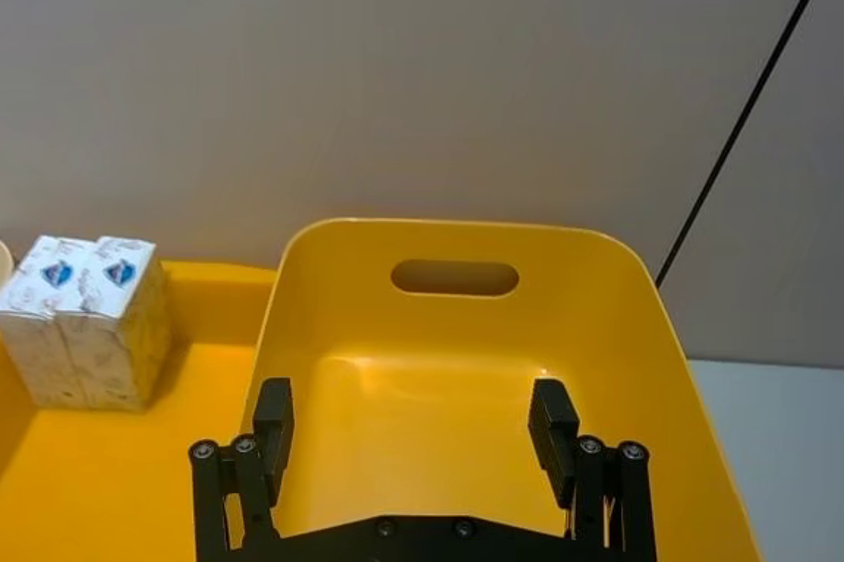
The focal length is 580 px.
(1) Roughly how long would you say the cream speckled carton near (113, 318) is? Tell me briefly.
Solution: It's 11.0 cm long.
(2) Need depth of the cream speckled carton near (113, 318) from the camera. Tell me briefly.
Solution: Somewhere near 30.5 cm.
